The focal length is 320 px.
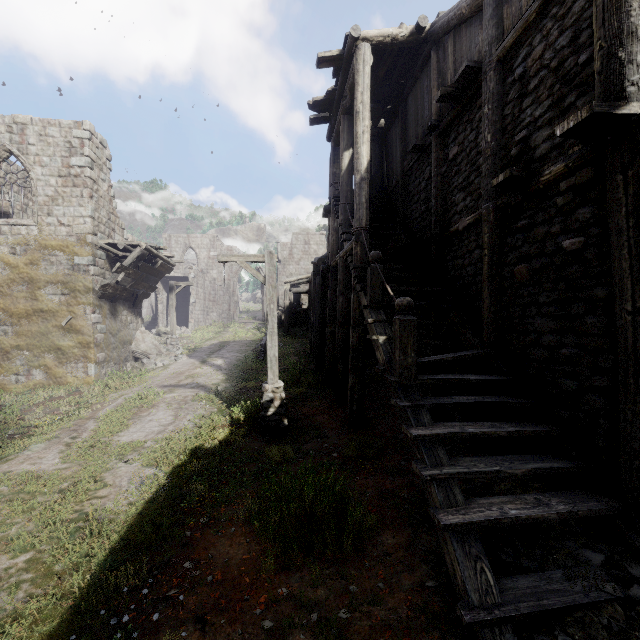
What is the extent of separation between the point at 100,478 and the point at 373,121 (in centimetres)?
1445

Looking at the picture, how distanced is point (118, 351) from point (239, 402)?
9336 mm

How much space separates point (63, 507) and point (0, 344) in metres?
12.2

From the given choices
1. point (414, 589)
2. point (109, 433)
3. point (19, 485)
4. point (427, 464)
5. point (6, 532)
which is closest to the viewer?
point (414, 589)

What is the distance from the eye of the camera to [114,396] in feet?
38.7

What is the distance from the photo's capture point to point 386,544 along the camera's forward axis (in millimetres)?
4254

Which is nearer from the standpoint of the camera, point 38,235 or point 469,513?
point 469,513

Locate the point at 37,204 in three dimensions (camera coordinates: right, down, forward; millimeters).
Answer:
(-11773, -4813, 13336)

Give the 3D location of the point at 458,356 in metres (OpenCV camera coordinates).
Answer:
(2.52, 0.66, 5.82)

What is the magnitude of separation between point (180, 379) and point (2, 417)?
5612 mm

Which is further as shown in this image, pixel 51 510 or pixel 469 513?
pixel 51 510

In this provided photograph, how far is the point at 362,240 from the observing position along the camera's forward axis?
8430 mm

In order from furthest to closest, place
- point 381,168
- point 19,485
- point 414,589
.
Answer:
point 381,168, point 19,485, point 414,589

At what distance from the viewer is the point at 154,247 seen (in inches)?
617

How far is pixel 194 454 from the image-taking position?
7172 millimetres

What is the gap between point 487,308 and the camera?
6.12 metres

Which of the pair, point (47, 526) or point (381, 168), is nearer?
point (47, 526)

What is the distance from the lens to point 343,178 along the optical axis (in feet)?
35.5

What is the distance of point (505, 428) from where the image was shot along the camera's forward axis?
4.57 meters

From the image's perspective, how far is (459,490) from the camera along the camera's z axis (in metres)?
3.93

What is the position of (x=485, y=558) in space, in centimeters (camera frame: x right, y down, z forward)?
(174, 251, 337)

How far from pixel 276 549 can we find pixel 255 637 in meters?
0.88

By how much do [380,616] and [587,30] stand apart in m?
7.65
